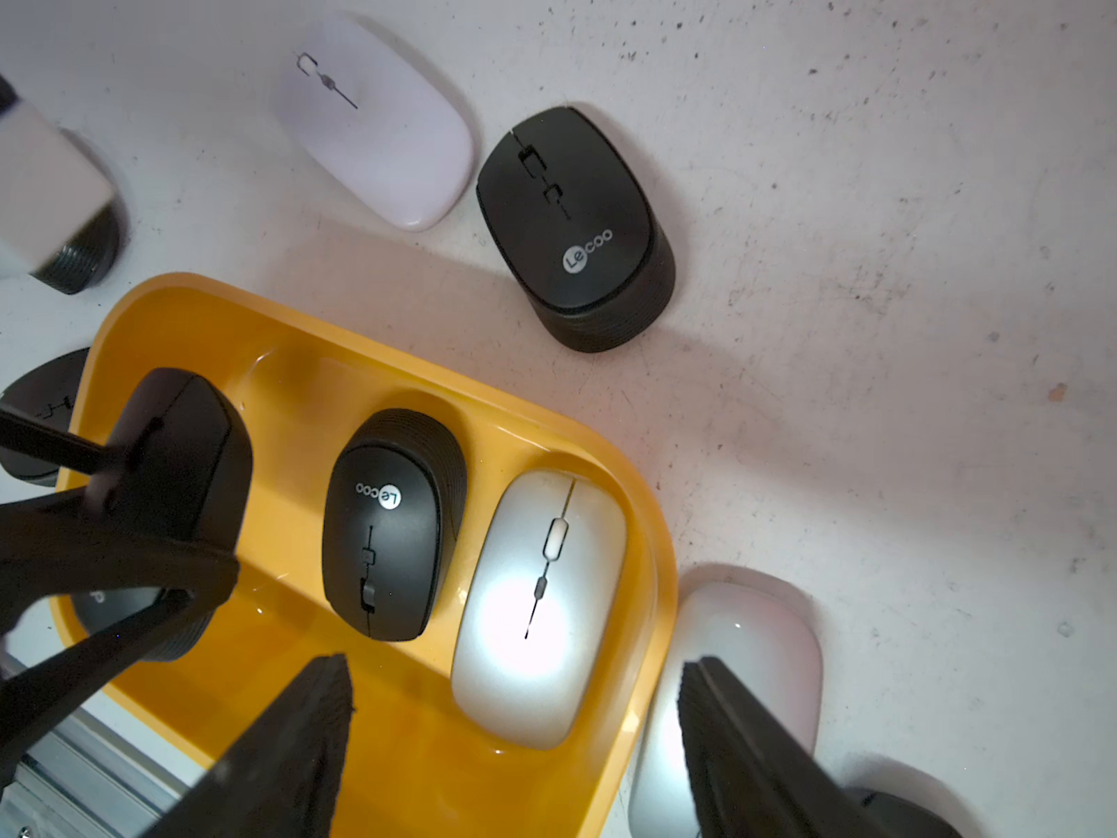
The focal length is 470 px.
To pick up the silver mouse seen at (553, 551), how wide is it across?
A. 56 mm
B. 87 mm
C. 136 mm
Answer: A
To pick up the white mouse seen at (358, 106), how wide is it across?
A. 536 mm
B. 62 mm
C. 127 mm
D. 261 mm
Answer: B
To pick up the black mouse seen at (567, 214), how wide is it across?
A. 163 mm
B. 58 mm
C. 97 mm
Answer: B
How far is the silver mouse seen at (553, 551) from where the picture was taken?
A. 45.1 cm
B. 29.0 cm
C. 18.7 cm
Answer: C
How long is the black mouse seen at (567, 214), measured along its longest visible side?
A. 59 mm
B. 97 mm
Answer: B
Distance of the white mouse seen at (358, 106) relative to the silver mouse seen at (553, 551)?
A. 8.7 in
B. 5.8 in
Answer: A
